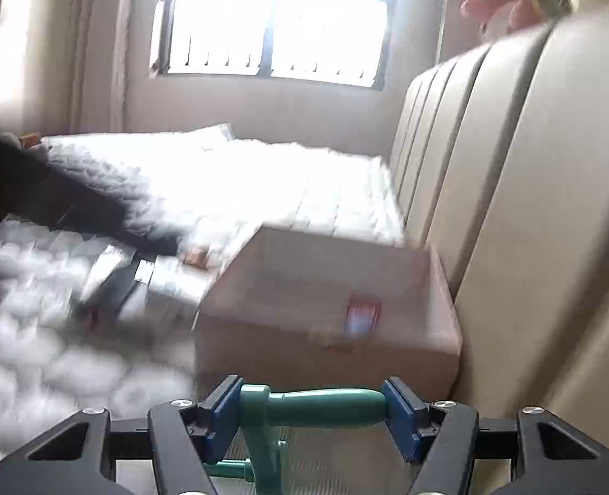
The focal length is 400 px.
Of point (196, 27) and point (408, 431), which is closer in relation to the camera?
point (408, 431)

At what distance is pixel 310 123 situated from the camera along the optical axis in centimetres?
226.6

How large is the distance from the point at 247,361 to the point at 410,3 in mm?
2303

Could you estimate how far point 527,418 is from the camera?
0.251 feet

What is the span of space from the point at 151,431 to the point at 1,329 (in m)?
0.369

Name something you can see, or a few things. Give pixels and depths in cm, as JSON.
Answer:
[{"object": "box", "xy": [251, 335], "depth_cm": 29.1}]

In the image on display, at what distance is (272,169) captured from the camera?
1060 millimetres

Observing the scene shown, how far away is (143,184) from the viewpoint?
2.730ft

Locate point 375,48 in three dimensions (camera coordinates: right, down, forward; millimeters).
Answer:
(397, -1160, 2112)

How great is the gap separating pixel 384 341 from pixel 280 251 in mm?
225

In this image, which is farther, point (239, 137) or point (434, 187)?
point (239, 137)

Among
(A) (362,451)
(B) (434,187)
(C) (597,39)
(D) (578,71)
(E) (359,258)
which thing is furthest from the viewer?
(B) (434,187)

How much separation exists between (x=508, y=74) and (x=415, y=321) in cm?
26.7

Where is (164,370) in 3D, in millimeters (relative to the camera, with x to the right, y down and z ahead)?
(-118, 101, 311)

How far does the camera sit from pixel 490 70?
374 millimetres

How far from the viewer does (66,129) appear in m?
2.295

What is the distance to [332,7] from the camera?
2047 mm

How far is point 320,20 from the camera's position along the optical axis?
2087mm
